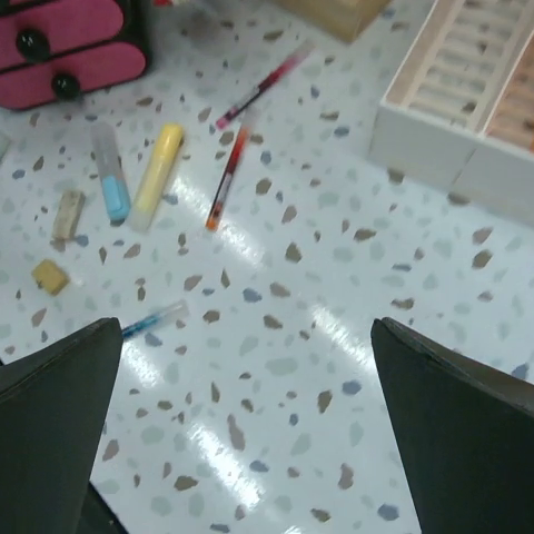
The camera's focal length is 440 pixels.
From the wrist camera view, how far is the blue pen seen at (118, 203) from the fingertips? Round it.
13 inches.
